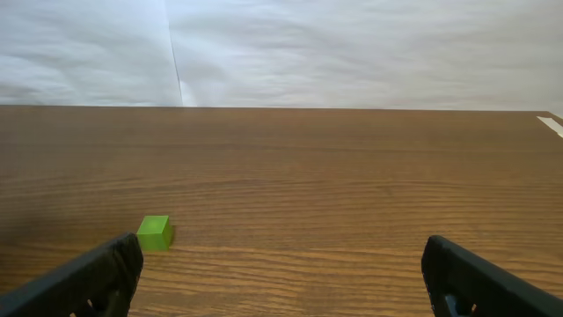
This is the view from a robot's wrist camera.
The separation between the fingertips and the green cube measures 23.8 cm.
